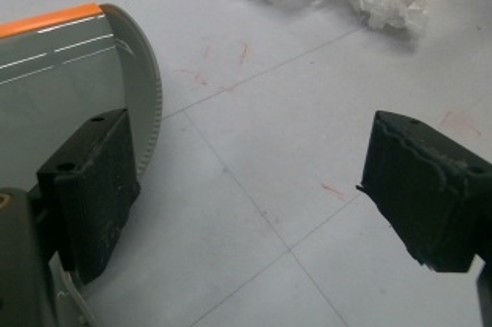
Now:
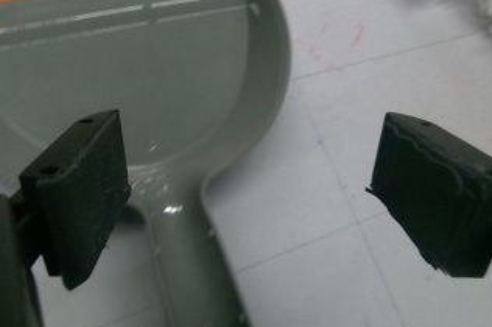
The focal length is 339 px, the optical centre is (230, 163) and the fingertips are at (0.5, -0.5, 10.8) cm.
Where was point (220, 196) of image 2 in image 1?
[117, 265]
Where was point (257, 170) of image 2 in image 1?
[158, 220]
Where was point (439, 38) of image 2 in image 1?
[325, 40]
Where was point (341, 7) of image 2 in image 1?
[220, 29]
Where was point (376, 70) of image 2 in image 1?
[269, 82]
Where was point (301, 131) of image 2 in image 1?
[202, 163]
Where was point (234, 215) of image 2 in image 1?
[138, 283]
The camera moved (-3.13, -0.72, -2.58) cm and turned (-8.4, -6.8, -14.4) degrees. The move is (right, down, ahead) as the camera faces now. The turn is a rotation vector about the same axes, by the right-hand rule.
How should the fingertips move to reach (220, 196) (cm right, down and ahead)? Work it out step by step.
In image 1: (117, 265)
Lens distortion: small
Without the rotation = (117, 265) rotated by (8.4, 6.8, 14.4) degrees = (148, 186)
Disparity in x = 148 − 220 = -72 px
Pixels from centre = 148 − 230 = -82 px
Depth = (focal length × move right − pixels from centre × move ahead) / disparity = (339 × (-3.13) − (-82) × (-2.58)) / (-72) = (-1061.07 − 211.56) / (-72) = -1272.63 / (-72) = 17.7 cm
Right of the camera = (x − centre x) × depth / focal length = (220 − 230) × 17.7 / 339 = -0.5 cm
Down from the camera = (y − centre y) × depth / focal length = (196 − 163) × 17.7 / 339 = 1.7 cm
From the fingertips = (right, down, depth) − fingertips = (-0.5, 1.7, 17.7) − (0.5, -0.5, 10.8) = (-1.0, 2.2, 6.9) cm
Would the fingertips close on that exact spot? no
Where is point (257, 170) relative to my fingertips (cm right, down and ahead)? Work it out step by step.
In image 1: (158, 220)
Lens distortion: small
Without the rotation = (158, 220) rotated by (8.4, 6.8, 14.4) degrees = (194, 156)
Disparity in x = 194 − 257 = -63 px
Pixels from centre = 194 − 230 = -36 px
Depth = (focal length × move right − pixels from centre × move ahead) / disparity = (339 × (-3.13) − (-36) × (-2.58)) / (-63) = (-1061.07 − 92.88) / (-63) = -1153.95 / (-63) = 18.3 cm
Right of the camera = (x − centre x) × depth / focal length = (257 − 230) × 18.3 / 339 = 1.5 cm
Down from the camera = (y − centre y) × depth / focal length = (170 − 163) × 18.3 / 339 = 0.4 cm
From the fingertips = (right, down, depth) − fingertips = (1.5, 0.4, 18.3) − (0.5, -0.5, 10.8) = (1.0, 0.9, 7.5) cm
Would the fingertips close on that exact spot? no
